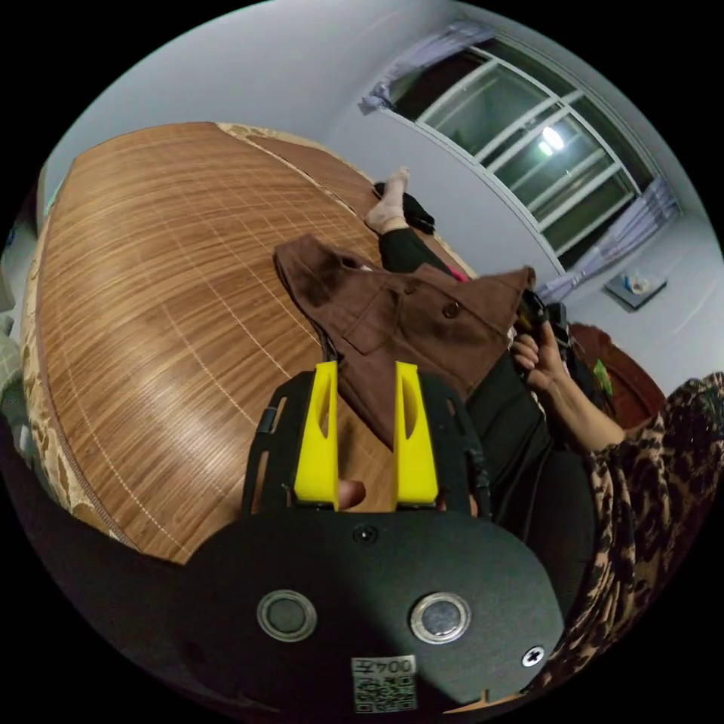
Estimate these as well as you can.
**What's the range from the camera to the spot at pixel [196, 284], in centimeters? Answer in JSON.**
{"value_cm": 22.7}

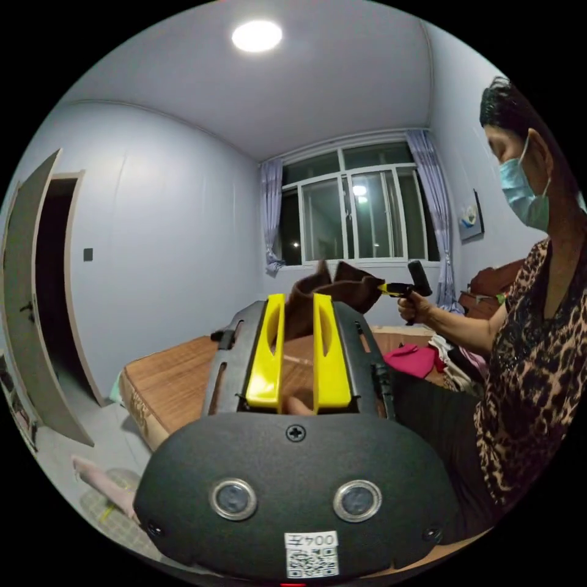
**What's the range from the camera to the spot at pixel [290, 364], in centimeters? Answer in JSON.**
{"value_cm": 111.0}

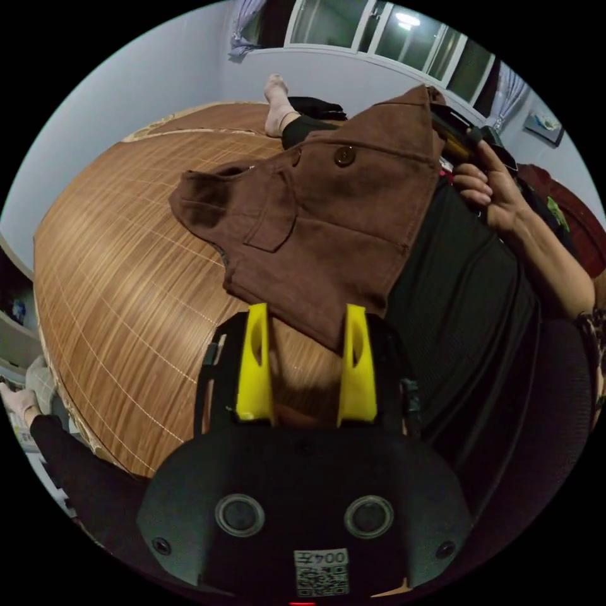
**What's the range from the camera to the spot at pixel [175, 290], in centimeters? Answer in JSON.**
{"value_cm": 18.1}

